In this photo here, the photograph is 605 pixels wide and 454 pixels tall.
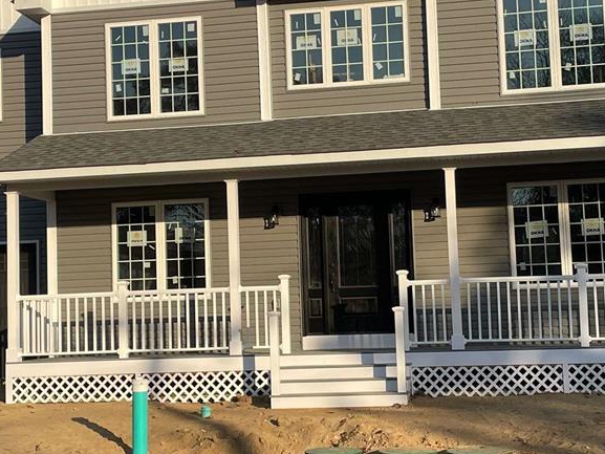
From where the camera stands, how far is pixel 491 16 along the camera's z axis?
47.5 feet

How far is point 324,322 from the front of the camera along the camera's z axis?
14701 mm

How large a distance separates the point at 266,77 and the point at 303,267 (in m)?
3.01

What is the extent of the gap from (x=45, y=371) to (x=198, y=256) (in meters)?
2.97

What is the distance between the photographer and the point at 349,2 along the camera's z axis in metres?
14.9

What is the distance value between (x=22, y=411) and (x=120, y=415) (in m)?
1.51

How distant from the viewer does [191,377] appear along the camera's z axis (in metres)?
13.4

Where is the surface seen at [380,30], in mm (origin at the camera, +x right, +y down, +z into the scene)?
(1193, -3017, 14830)

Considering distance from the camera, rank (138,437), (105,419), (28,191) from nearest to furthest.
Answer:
(138,437)
(105,419)
(28,191)

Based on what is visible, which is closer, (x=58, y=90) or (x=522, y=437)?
(x=522, y=437)

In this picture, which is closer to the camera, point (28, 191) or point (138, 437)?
point (138, 437)

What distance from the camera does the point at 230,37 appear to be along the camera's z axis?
15082mm

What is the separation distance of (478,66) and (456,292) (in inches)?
146

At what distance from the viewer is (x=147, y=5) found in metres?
15.3

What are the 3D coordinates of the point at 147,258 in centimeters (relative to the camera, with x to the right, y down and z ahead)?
(-245, 50, 1524)

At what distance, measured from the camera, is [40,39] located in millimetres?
16372

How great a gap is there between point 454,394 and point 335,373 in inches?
64.9

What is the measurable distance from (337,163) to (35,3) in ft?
18.9

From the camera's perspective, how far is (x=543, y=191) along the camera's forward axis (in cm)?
1434

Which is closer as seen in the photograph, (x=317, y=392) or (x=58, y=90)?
(x=317, y=392)

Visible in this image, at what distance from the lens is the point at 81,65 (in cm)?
1541

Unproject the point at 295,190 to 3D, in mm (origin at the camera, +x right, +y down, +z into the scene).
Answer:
(-113, -563, 14806)

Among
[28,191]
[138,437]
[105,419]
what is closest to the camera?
[138,437]
